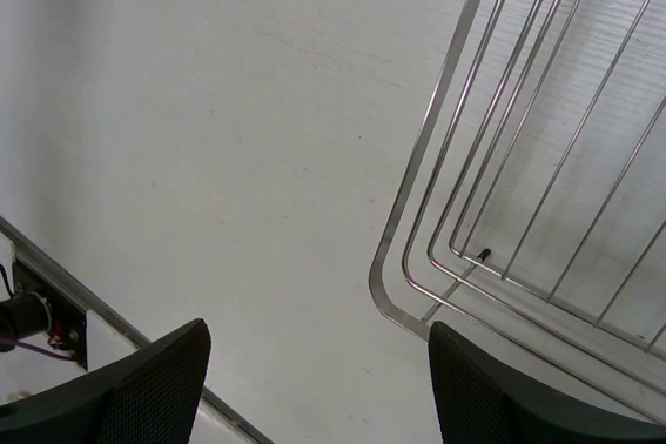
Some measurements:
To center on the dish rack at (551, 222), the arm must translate right.
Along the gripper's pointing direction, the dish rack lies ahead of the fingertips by 13.3 centimetres.
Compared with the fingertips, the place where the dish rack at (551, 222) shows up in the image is higher.
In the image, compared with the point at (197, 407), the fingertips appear higher.
